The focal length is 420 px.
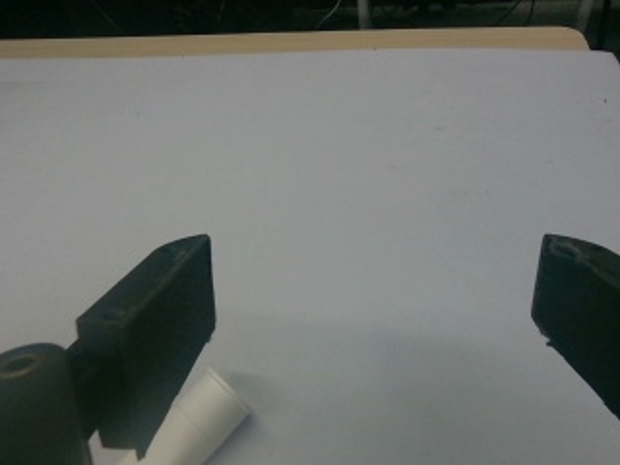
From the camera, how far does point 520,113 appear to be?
0.29 m

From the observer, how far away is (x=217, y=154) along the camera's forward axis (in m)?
0.31

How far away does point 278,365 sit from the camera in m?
0.20

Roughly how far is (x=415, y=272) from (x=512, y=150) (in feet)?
0.39

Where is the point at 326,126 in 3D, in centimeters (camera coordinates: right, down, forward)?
(1.3, -7.9, 31.5)

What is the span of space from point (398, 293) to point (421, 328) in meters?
0.02

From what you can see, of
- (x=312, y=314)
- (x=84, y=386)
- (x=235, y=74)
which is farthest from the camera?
(x=235, y=74)

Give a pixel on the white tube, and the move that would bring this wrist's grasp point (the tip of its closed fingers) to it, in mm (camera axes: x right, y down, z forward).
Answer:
(206, 415), offset (-55, 62, 52)

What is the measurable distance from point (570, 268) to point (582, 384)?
0.12 meters

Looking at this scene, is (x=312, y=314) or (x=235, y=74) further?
(x=235, y=74)

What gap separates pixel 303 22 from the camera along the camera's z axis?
5.814 ft

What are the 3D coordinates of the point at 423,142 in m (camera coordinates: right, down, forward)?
(0.079, -0.062, 0.287)

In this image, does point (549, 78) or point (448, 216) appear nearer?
point (448, 216)

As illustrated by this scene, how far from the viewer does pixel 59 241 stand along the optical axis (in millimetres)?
276

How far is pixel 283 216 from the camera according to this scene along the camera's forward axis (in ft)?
0.85

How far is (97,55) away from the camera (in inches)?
20.63

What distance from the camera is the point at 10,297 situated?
25.2 cm

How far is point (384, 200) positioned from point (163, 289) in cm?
19.7
